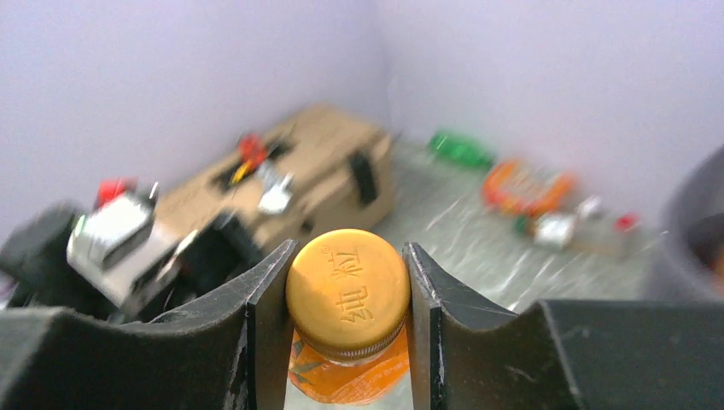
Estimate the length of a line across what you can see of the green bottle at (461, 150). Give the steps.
Real span ≈ 6.9 cm
Endpoints: (457, 162), (467, 136)
Apparent span = √((467 − 457)² + (162 − 136)²) = 28 px
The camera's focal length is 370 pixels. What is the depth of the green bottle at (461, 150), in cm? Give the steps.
Distance = focal length × real span ÷ apparent span = 370 × 6.9 ÷ 28 = 91.2 cm
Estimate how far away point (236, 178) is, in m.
0.65
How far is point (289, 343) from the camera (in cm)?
12.1
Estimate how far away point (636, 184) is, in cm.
62.8
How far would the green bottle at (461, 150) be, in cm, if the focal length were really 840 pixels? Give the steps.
Distance = focal length × real span ÷ apparent span = 840 × 6.9 ÷ 28 = 207.0 cm
